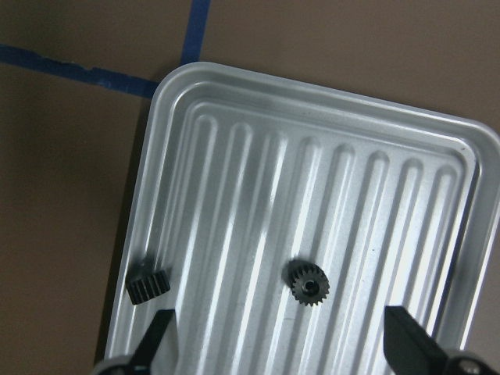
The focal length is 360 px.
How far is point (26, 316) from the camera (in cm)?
21.6
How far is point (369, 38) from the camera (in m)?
0.206
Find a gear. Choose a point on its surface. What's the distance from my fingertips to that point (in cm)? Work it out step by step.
Where the fingertips would meet: pixel (278, 318), depth ≈ 16.0 cm
Gear: pixel (309, 285), depth ≈ 20.9 cm
Forward = object depth − fingertip depth = 20.9 − 16.0 = 4.9 cm
Right of the fingertips ≈ 2.2 cm
Down from the fingertips ≈ -0.1 cm
Total distance = √(forward² + right² + down²) = √(4.9² + 2.2² + (-0.1)²) = 5.4 cm
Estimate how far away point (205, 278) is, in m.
0.215
